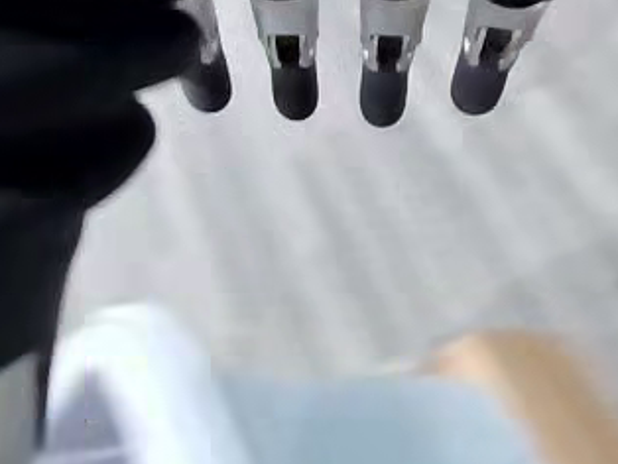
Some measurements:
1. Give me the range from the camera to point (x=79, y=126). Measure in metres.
0.061 metres
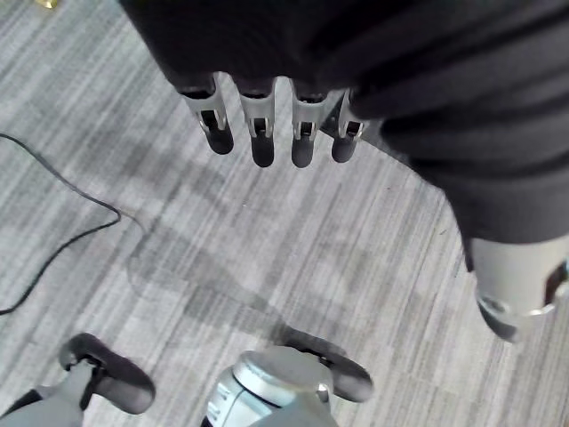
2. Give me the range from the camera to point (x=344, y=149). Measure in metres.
0.194 metres
